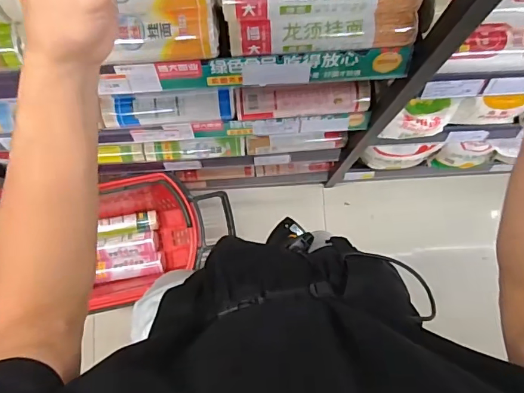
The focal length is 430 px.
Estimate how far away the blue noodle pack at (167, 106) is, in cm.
79.7
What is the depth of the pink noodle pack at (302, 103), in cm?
79.6
